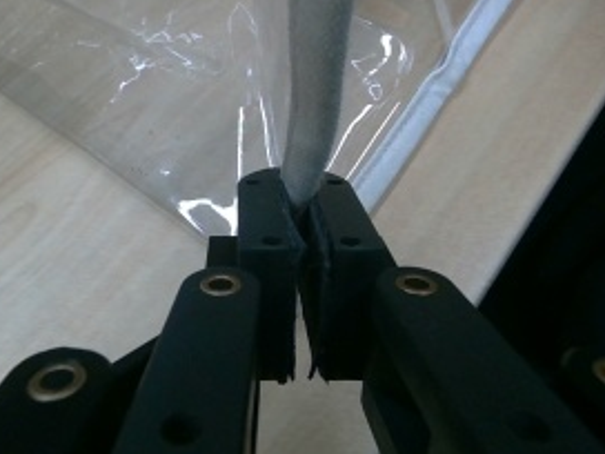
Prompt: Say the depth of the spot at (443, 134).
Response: 16.2 centimetres

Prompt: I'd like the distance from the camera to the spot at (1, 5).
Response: 18.7 centimetres

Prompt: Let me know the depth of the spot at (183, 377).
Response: 5.8 centimetres

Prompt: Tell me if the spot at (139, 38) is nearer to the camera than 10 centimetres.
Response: No

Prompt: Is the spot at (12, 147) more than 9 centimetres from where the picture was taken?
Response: Yes

